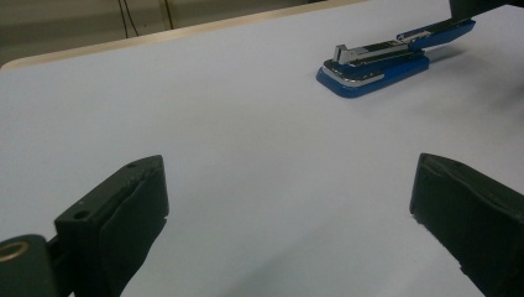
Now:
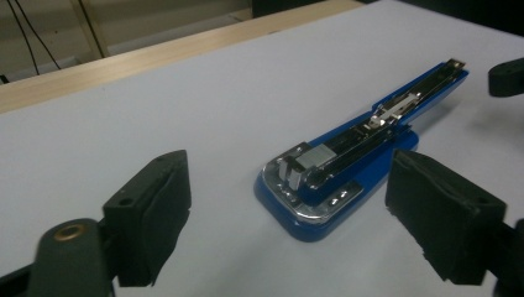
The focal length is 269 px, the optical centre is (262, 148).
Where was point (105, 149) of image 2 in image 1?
[225, 57]
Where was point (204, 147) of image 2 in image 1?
[284, 60]
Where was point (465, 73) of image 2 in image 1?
[472, 22]
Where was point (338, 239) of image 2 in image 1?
[365, 99]
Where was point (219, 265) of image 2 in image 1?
[296, 102]
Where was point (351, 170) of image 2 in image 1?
[377, 66]
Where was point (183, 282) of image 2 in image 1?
[277, 105]
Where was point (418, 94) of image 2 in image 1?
[431, 31]
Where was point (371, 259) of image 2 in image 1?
[384, 107]
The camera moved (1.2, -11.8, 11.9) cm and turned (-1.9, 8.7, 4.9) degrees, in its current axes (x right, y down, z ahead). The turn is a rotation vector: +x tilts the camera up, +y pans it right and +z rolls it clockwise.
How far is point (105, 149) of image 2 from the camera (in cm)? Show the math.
Match in image 1: (225, 57)
Lens distortion: small
Corrected for the turn = (225, 57) rotated by (1.9, -8.7, -4.9) degrees = (173, 49)
Parallax in y = 49 − 149 = -100 px
Pixels from centre = 49 − 148 = -99 px
Depth = (focal length × move down − pixels from centre × move ahead) ÷ parallax = (269 × (-11.8) − (-99) × 11.9) ÷ (-100) = (-3174.2 − (-1178.1)) ÷ (-100) = -1996.1 ÷ (-100) = 20.0 cm
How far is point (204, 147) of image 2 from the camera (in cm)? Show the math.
Match in image 1: (284, 60)
Lens distortion: small
Corrected for the turn = (284, 60) rotated by (1.9, -8.7, -4.9) degrees = (235, 50)
Parallax in y = 50 − 147 = -97 px
Pixels from centre = 50 − 148 = -98 px
Depth = (focal length × move down − pixels from centre × move ahead) ÷ parallax = (269 × (-11.8) − (-98) × 11.9) ÷ (-97) = (-3174.2 − (-1166.2)) ÷ (-97) = -2008 ÷ (-97) = 20.7 cm
